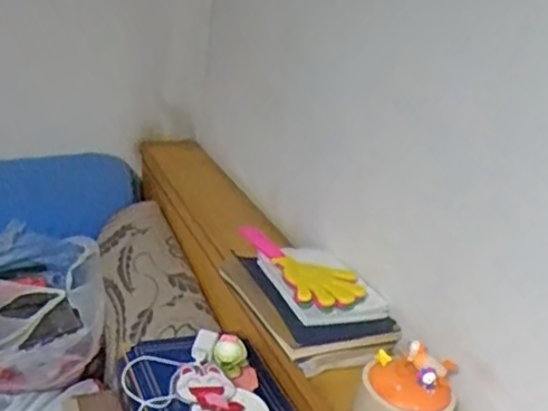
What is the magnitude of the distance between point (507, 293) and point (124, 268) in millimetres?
870

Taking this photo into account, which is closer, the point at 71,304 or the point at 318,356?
the point at 318,356

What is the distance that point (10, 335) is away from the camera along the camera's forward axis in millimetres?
1400

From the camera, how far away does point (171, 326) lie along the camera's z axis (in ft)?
3.980

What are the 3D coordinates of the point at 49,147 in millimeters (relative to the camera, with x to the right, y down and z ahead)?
(-564, -145, 1623)

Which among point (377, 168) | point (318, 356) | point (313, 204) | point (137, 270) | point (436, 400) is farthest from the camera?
point (137, 270)

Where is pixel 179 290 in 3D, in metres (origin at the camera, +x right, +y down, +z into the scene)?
(-0.185, 0.166, 1.265)

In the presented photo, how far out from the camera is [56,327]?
142.7 cm

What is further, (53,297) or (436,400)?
(53,297)

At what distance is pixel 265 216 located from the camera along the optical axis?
4.506 ft

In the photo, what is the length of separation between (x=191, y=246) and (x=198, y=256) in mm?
32

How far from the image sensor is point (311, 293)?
3.028 ft

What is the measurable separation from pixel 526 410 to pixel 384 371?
6.42 inches

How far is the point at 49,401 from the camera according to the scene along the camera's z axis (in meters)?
1.287

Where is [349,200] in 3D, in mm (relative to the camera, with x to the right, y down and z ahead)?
(131, -9, 1129)

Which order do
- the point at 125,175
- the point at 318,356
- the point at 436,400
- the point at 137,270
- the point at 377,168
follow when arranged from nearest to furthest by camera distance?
the point at 436,400
the point at 318,356
the point at 377,168
the point at 137,270
the point at 125,175

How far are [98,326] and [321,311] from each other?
25.09 inches

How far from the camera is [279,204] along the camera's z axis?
4.434ft

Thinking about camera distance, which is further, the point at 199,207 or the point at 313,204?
the point at 199,207

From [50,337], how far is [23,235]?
0.238 m

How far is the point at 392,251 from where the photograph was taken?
3.348ft

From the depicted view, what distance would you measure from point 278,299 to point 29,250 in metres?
0.755

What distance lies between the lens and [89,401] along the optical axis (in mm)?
945
